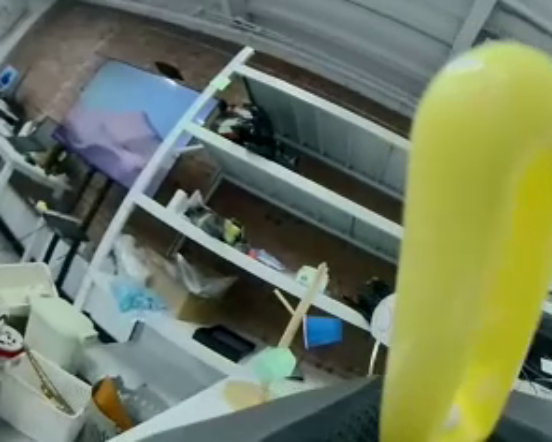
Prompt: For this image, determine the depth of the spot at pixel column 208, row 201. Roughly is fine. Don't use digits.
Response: Two hundred twelve centimetres

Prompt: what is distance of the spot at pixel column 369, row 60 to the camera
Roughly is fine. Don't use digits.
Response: Two hundred twenty-five centimetres

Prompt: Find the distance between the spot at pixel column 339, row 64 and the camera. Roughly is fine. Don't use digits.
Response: Two hundred nine centimetres

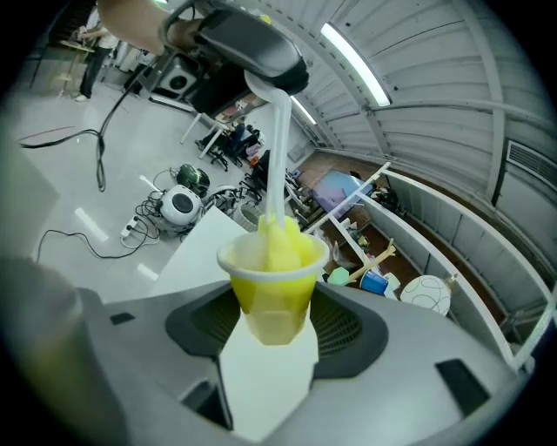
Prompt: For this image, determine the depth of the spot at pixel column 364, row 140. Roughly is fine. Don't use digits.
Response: Two hundred sixty-two centimetres

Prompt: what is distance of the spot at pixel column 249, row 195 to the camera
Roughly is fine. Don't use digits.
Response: Two hundred eighty-nine centimetres

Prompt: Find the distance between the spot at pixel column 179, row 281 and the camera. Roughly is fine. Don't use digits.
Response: Seventeen centimetres

